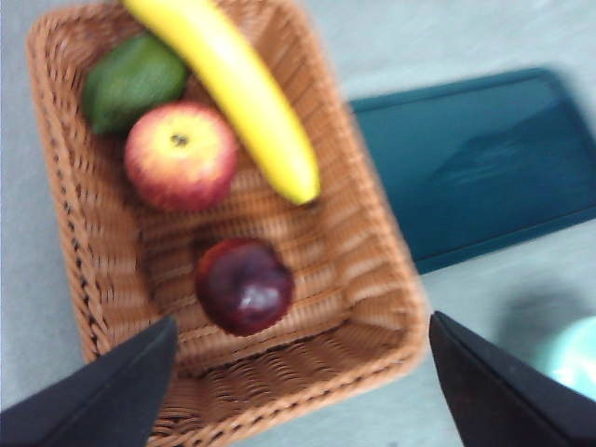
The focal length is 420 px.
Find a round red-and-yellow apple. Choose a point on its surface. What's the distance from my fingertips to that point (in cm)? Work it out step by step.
Where the fingertips would meet: pixel (308, 325), depth ≈ 12.3 cm
Round red-and-yellow apple: pixel (180, 154), depth ≈ 25.1 cm
Forward = object depth - fingertip depth = 25.1 - 12.3 = 12.8 cm
Right of the fingertips ≈ -7.5 cm
Down from the fingertips ≈ -7.1 cm
Distance = √(forward² + right² + down²) = √(12.8² + (-7.5)² + (-7.1)²) = 16.4 cm
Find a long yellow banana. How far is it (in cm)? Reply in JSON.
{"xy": [228, 88], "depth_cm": 28.7}
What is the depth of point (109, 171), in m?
0.291
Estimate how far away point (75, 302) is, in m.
0.234
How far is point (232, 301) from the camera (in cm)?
24.3
